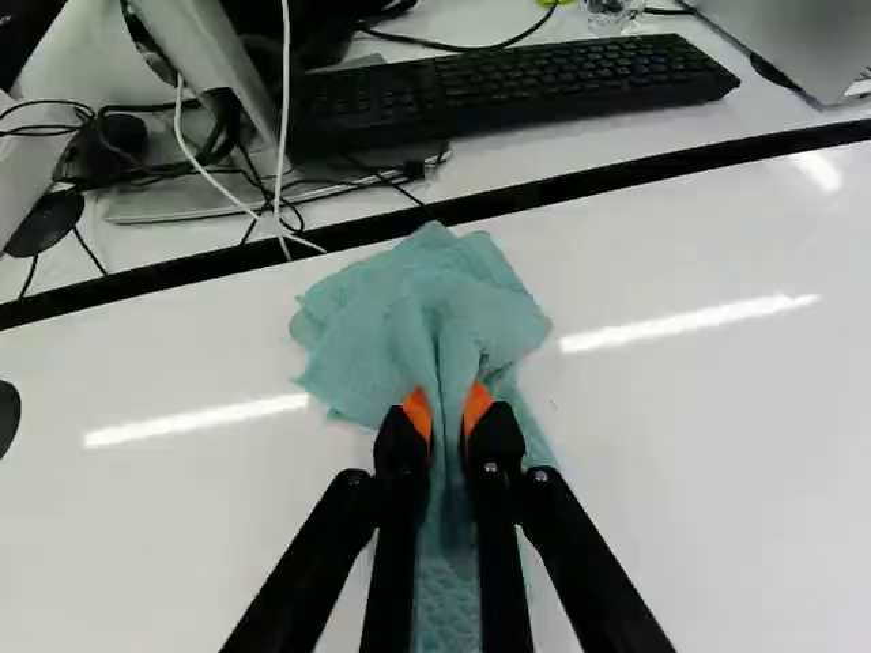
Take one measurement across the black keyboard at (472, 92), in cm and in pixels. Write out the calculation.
Actual size: about 43.0 cm
Opposite edges: (290, 119), (713, 58)
Apparent size = sqrt((713 - 290)^2 + (119 - 58)^2) = 427 px
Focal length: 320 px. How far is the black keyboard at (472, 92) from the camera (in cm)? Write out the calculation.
Distance from the camera = focal length * actual size / apparent size = 320 * 43.0 / 427 = 32.2 cm
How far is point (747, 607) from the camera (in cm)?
16.5
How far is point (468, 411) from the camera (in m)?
0.143
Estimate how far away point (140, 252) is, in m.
0.296
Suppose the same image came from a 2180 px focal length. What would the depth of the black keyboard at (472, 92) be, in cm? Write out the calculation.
Distance from the camera = focal length * actual size / apparent size = 2180 * 43.0 / 427 = 219.5 cm
